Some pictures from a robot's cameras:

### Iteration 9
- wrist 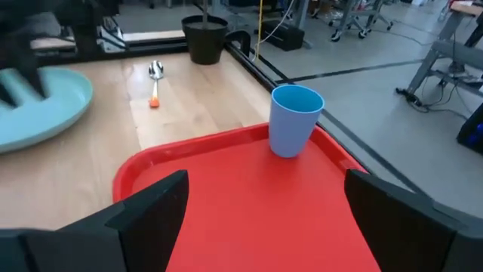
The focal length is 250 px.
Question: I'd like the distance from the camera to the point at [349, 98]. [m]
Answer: around 2.31 metres

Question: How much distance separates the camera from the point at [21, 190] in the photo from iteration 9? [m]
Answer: around 0.32 metres

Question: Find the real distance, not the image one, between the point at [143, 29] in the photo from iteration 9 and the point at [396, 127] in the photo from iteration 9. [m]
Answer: around 3.02 metres


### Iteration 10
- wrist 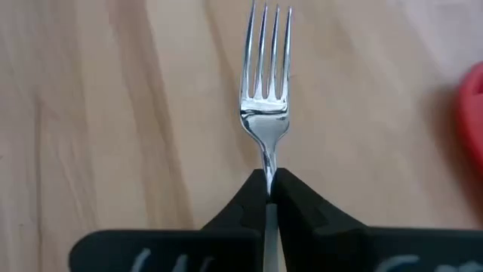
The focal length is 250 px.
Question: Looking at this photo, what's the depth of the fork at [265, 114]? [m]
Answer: around 0.12 metres

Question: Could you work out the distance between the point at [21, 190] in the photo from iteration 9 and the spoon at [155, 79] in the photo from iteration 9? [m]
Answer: around 0.33 metres

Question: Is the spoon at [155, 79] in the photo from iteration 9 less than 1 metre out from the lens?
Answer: yes


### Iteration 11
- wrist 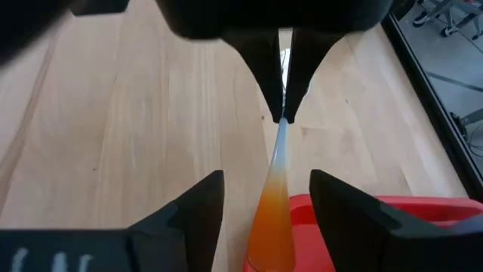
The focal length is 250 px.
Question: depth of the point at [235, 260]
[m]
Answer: around 0.18 metres


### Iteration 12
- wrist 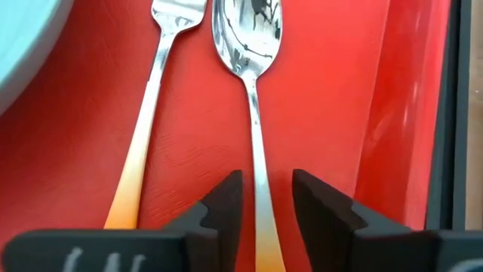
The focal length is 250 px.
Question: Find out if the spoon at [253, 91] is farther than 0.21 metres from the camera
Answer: no

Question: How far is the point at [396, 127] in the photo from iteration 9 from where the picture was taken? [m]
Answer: around 2.03 metres


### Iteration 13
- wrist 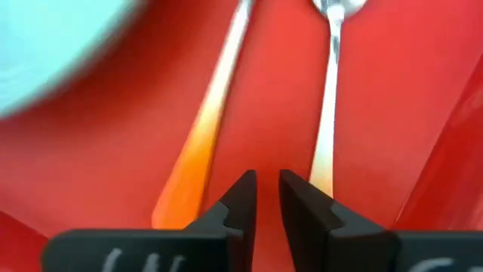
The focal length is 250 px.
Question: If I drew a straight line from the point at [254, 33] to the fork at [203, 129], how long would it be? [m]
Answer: around 0.05 metres

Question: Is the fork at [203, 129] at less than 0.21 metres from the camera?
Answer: yes

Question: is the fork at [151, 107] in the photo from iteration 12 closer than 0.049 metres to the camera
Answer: no

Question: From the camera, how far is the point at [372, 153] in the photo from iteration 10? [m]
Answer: around 0.17 metres

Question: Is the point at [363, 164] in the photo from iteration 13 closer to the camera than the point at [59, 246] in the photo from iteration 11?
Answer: no

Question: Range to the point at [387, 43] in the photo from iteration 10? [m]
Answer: around 0.21 metres

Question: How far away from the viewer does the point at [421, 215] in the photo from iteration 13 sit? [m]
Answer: around 0.10 metres

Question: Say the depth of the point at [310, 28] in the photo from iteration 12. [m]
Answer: around 0.13 metres

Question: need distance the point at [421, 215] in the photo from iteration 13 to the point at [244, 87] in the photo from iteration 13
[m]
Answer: around 0.10 metres

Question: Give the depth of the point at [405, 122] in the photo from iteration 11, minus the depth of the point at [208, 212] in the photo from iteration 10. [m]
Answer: 0.21 metres

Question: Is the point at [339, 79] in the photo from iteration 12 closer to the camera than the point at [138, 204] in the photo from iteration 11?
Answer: yes

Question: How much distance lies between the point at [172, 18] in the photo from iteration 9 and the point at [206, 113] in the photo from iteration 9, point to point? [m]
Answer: around 3.58 metres

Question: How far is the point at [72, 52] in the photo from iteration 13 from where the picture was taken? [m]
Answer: around 0.11 metres

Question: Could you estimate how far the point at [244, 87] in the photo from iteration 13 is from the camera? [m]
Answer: around 0.12 metres

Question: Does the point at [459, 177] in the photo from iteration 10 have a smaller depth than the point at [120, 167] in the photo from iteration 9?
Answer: yes

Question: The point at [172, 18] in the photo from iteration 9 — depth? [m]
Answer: around 3.50 metres

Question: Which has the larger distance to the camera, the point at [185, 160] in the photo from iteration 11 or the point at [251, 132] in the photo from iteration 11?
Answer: the point at [251, 132] in the photo from iteration 11

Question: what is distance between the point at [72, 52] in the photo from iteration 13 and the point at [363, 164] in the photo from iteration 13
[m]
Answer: around 0.14 metres

